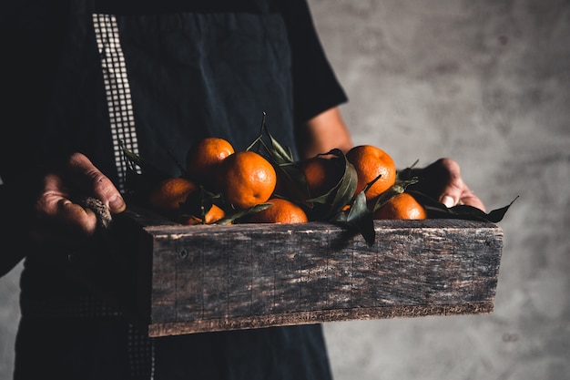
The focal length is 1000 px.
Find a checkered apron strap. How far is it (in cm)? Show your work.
Pixel: (117, 91)
Opposite edges: (106, 15), (124, 190)
Size in pixels = sqrt((124 - 106)^2 + (190 - 15)^2) = 176 px
True size ≈ 24.9 cm
Depth = focal length * true size / size in pixels = 1000 * 24.9 / 176 = 141.5 cm
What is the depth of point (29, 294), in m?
1.397
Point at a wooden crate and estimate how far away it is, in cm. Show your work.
Pixel: (306, 272)
Opposite edges: (109, 282), (497, 266)
Size in pixels = sqrt((497 - 109)^2 + (282 - 266)^2) = 388 px
True size ≈ 41.9 cm
Depth = focal length * true size / size in pixels = 1000 * 41.9 / 388 = 108.0 cm
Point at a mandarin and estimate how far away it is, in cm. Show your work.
Pixel: (279, 213)
Opposite edges: (249, 217), (304, 211)
Size in pixels = sqrt((304 - 249)^2 + (217 - 211)^2) = 55 px
True size ≈ 6.2 cm
Depth = focal length * true size / size in pixels = 1000 * 6.2 / 55 = 112.7 cm
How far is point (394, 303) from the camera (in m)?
1.122
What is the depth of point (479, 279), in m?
1.151
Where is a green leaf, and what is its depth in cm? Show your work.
Pixel: (460, 210)
Opposite edges: (409, 192), (503, 216)
Size in pixels = sqrt((503 - 409)^2 + (216 - 192)^2) = 97 px
True size ≈ 11.6 cm
Depth = focal length * true size / size in pixels = 1000 * 11.6 / 97 = 119.6 cm
